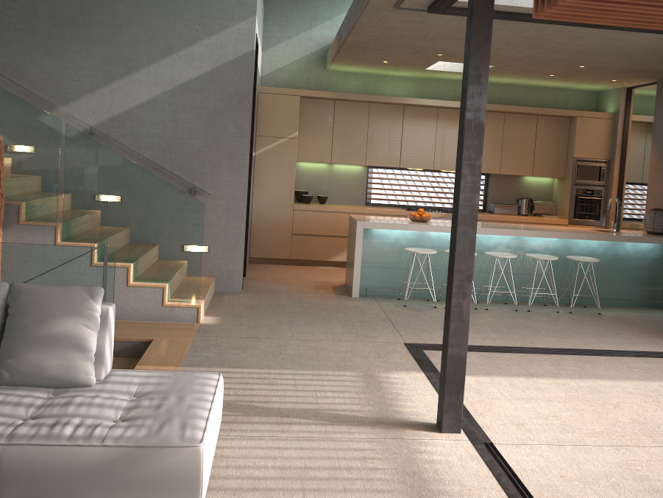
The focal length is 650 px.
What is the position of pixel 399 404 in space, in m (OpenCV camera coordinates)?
(0.45, 1.03, 4.40)

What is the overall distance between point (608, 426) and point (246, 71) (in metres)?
5.09

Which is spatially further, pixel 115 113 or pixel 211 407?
pixel 115 113

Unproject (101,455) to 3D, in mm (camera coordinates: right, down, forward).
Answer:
(-921, 825, 2697)

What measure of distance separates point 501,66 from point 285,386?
222 inches

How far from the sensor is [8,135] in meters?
5.82

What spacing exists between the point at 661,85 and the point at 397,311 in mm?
4907

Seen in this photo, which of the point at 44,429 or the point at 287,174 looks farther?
the point at 287,174

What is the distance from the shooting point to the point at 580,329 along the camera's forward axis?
6783mm

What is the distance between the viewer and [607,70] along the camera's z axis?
8095mm

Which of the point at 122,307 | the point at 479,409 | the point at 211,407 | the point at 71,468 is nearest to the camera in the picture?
the point at 71,468

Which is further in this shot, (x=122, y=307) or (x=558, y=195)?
(x=558, y=195)

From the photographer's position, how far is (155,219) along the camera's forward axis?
19.8 ft

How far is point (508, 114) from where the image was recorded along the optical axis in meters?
9.79

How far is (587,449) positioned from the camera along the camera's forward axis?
393 cm

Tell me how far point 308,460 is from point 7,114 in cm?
426

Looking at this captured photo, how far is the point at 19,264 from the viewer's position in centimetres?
392

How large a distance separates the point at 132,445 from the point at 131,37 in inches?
217

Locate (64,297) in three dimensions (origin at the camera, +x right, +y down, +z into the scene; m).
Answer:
(-1.34, 0.24, 3.32)

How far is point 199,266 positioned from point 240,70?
7.90 feet

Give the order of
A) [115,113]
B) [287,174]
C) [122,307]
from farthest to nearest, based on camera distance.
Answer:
[287,174] > [115,113] > [122,307]

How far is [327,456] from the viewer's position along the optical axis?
11.8 feet

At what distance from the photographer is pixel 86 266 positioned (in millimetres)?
3953
